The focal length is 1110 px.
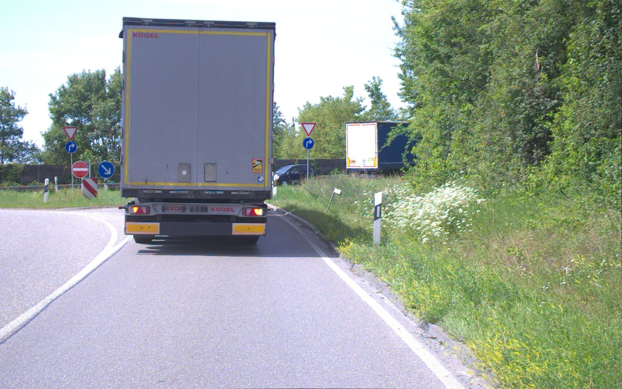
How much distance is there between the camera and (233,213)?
18.7 metres

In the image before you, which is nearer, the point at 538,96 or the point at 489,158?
the point at 538,96

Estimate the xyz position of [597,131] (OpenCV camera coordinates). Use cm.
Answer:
(483, -99, 1857)

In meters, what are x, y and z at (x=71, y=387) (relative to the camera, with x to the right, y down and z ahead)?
(-1.65, 1.36, 7.69)

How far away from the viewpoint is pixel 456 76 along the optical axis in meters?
35.2

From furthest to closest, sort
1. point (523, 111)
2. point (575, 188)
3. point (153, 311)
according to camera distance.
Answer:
point (523, 111) → point (575, 188) → point (153, 311)

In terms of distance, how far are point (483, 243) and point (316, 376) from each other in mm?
12353

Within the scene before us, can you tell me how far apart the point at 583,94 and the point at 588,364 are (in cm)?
1351

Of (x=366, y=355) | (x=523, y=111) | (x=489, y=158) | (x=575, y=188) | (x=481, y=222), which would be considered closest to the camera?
(x=366, y=355)

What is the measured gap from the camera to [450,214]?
2211cm

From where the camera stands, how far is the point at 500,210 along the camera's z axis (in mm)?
21924

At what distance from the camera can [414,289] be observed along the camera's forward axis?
467 inches

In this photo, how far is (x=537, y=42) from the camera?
24.1 metres

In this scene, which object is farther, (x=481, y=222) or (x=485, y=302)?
(x=481, y=222)

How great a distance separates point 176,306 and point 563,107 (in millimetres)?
11921

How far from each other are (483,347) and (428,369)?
47 cm

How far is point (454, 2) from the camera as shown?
1101 inches

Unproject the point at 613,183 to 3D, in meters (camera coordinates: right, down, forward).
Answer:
(4.74, -0.10, 17.29)

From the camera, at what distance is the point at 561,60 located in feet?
74.9

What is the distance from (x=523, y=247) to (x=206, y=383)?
10590mm

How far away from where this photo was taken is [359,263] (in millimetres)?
16775

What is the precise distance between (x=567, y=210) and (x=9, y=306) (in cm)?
1000
